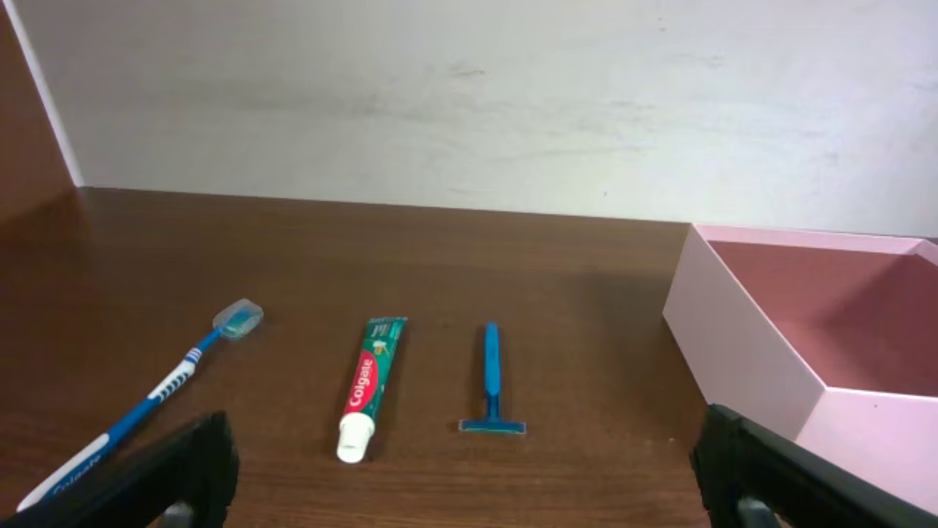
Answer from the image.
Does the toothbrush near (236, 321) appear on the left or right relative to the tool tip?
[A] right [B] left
B
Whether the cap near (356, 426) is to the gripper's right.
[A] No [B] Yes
A
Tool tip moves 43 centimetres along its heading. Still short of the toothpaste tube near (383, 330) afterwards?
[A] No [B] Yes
A
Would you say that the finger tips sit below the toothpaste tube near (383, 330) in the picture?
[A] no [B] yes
B
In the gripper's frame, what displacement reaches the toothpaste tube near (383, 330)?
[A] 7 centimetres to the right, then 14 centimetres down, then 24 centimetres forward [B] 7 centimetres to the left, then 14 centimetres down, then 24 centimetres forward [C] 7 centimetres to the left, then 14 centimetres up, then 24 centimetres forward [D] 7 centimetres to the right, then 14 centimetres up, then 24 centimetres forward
B
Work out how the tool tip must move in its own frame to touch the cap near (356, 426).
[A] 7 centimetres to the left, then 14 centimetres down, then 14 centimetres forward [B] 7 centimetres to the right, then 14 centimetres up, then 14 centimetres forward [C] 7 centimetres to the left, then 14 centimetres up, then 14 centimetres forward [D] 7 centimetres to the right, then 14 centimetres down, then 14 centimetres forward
A
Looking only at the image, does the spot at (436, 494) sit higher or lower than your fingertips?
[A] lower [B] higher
A
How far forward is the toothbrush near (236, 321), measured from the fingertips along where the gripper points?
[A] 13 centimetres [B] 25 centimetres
B
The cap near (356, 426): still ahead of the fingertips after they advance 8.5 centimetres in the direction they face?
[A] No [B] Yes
B
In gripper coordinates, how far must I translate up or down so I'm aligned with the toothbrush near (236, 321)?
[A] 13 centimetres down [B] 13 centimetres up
A
